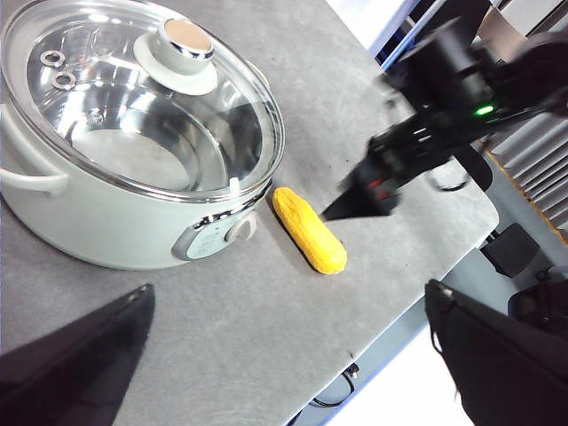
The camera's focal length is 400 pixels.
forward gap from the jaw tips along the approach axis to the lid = 32.9 cm
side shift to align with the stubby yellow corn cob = Right by 4.2 cm
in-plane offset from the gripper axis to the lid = Left by 16.8 cm / up by 4.5 cm
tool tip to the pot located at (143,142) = 38.8 cm
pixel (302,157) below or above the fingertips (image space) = Above
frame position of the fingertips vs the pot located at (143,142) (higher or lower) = Lower
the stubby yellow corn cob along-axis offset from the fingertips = 33.9 cm
